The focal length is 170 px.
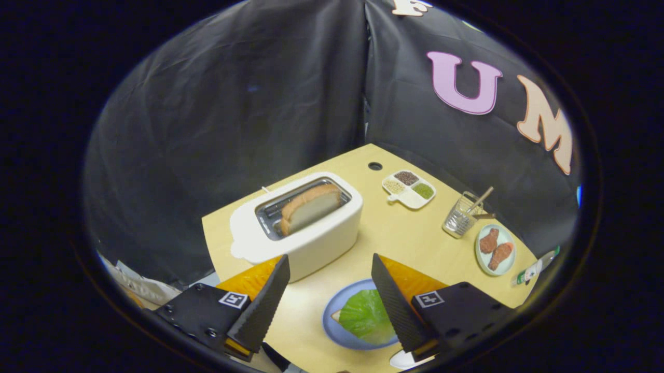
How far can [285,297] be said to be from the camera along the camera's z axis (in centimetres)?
29.4

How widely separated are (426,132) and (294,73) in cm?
63.5

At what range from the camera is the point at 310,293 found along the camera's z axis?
1.003ft

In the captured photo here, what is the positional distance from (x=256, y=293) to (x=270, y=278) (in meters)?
0.02

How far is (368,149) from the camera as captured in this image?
77.9 centimetres

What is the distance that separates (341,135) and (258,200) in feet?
2.19

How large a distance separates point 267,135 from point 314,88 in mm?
306

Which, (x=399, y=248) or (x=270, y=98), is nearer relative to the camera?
(x=399, y=248)

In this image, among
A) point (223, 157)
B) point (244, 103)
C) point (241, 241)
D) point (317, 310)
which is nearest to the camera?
point (241, 241)

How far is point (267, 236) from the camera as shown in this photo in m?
0.22

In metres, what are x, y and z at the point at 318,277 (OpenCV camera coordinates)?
(-0.041, 0.217, 0.335)

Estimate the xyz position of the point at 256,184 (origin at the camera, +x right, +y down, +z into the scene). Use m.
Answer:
(-0.361, -0.047, 0.703)

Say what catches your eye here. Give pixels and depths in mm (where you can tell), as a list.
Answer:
- small white divided dish (408,190): 520 mm
- blue plate (332,318): 241 mm
- small pale plate (495,249)
- white toaster (306,239): 227 mm
- leafy greens (366,315): 240 mm
- pale wooden table (383,228): 436 mm

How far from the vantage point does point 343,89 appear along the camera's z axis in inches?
25.96

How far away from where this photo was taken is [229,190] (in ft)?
2.08

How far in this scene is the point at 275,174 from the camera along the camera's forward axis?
29.09 inches

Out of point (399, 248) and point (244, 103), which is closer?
point (399, 248)

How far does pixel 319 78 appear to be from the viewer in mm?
566
